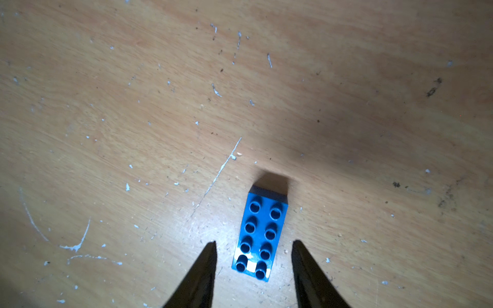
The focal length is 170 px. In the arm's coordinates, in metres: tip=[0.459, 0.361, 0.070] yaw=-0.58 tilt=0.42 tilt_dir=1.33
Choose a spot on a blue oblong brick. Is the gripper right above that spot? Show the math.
Blue oblong brick: pixel (263, 213)
Going straight down, the gripper lands at: (257, 220)
Offset right in the picture ~ 0.005 m
Offset up in the picture ~ 0.006 m
Picture right, in the arm's axes = (cos(yaw), sin(yaw)) = (cos(-0.58), sin(-0.58)) = (0.836, -0.548)
Picture up, in the arm's axes = (-sin(yaw), cos(yaw)) = (0.548, 0.836)
Move = offset right * picture right + offset up * picture up = 0.005 * (0.836, -0.548) + 0.006 * (0.548, 0.836) = (0.007, 0.002) m
Goal = tip + move = (0.459, 0.361) + (0.007, 0.002) = (0.466, 0.363) m
Distance to move = sqrt(0.007**2 + 0.002**2) = 0.007 m
Lined up (within 0.02 m)? 0.007 < 0.02, so yes
